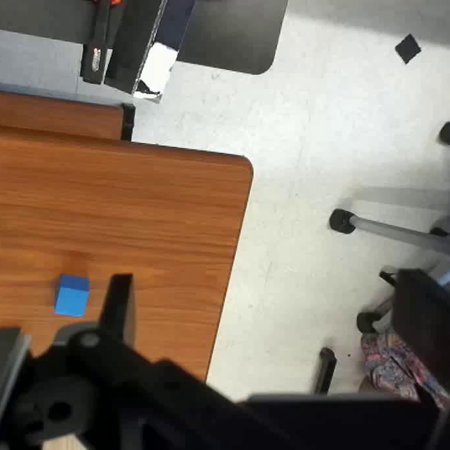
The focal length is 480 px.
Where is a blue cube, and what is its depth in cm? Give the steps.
Position in the image: (72, 285)
Opposite edges: (69, 315), (75, 276)
Span in the image = sqrt((75 - 69)^2 + (315 - 276)^2) = 39 px
True span: about 3.8 cm
Depth = focal length * true span / span in the image = 480 * 3.8 / 39 = 46.8 cm
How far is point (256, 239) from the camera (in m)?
1.320
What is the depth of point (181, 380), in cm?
9.4
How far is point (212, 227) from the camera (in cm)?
49.4
